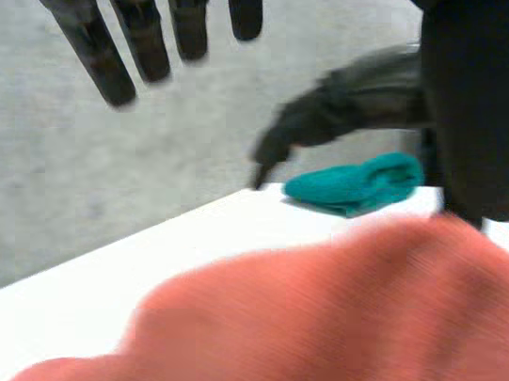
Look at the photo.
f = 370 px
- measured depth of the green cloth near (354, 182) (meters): 0.600
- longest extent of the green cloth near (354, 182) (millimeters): 240
